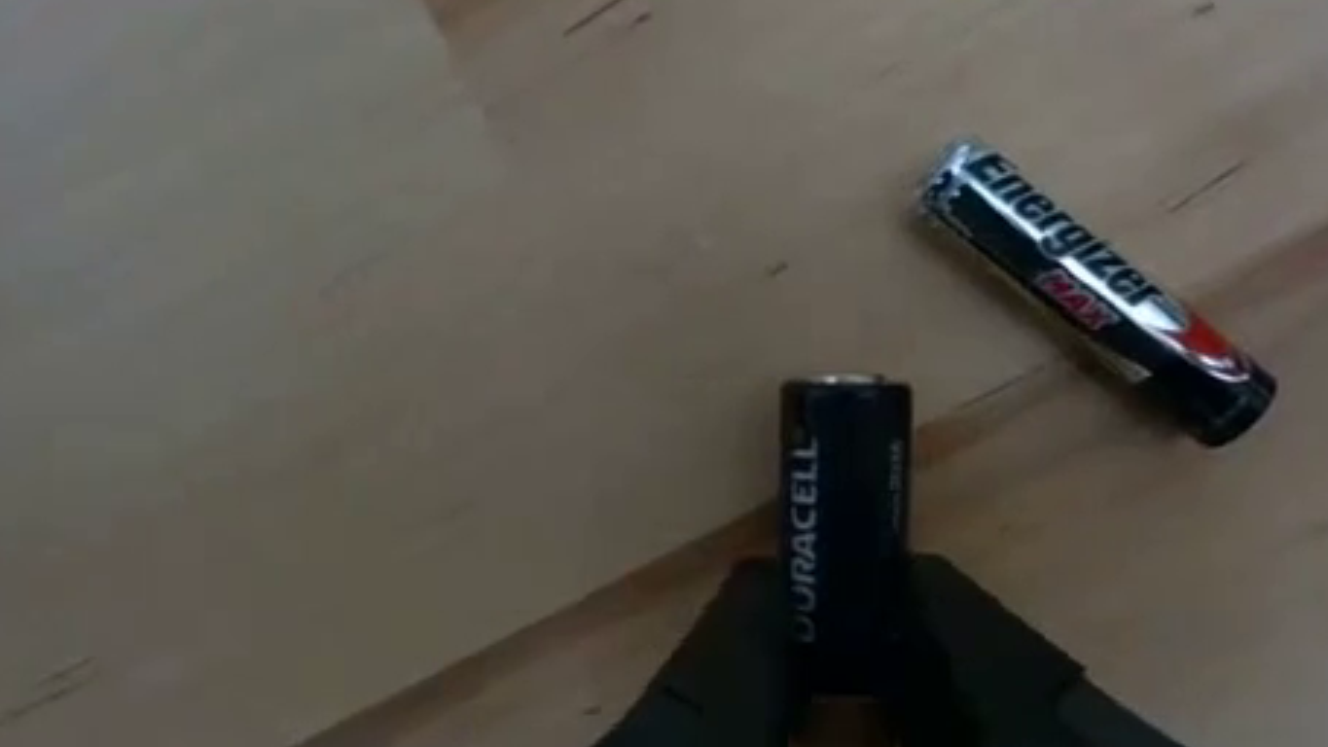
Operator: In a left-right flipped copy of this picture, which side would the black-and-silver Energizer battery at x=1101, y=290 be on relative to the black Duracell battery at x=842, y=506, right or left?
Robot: left
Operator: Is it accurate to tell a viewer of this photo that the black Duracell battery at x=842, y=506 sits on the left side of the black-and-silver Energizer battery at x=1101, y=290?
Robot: yes
